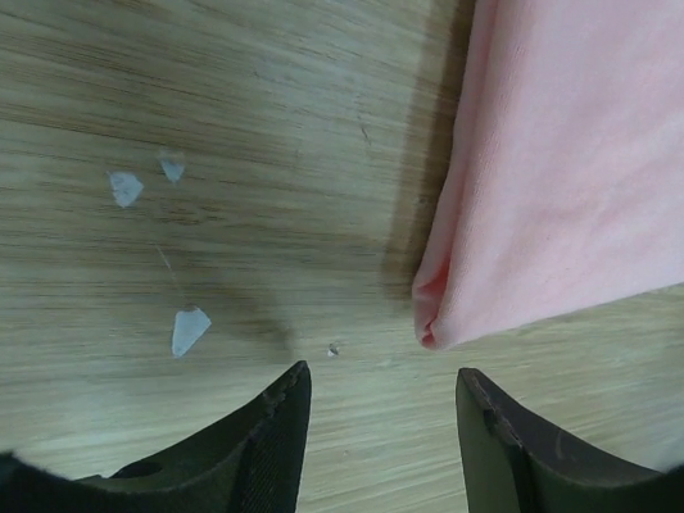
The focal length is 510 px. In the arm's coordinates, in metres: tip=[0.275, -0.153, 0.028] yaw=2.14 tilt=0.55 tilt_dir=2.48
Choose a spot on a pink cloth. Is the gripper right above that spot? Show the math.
Pink cloth: pixel (629, 159)
Going straight down, the gripper lands at: (356, 333)
Gap right in the picture ≈ 0.081 m
Gap up in the picture ≈ 0.049 m
Picture right, in the arm's axes = (cos(yaw), sin(yaw)) = (cos(2.14), sin(2.14)) = (-0.539, 0.842)
Picture up, in the arm's axes = (-sin(yaw), cos(yaw)) = (-0.842, -0.539)
Move = gap right * picture right + gap up * picture up = 0.081 * (-0.539, 0.842) + 0.049 * (-0.842, -0.539) = (-0.085, 0.042) m
New position = tip + move = (0.275, -0.153) + (-0.085, 0.042) = (0.190, -0.111) m
Length of the move = sqrt((-0.085)^2 + 0.042^2) = 0.095 m
Lined up (within 0.02 m)? 0.095 >= 0.02, so no
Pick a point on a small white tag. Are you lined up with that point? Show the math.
Small white tag: pixel (127, 186)
Going straight down, the gripper lands at: (356, 333)
Gap right in the picture ≈ -0.049 m
Gap up in the picture ≈ 0.064 m
Picture right, in the arm's axes = (cos(yaw), sin(yaw)) = (cos(2.14), sin(2.14)) = (-0.539, 0.842)
Picture up, in the arm's axes = (-sin(yaw), cos(yaw)) = (-0.842, -0.539)
Move = gap right * picture right + gap up * picture up = -0.049 * (-0.539, 0.842) + 0.064 * (-0.842, -0.539) = (-0.027, -0.076) m
New position = tip + move = (0.275, -0.153) + (-0.027, -0.076) = (0.248, -0.229) m
Length of the move = sqrt((-0.027)^2 + (-0.076)^2) = 0.081 m
Lined up (within 0.02 m)? 0.081 >= 0.02, so no
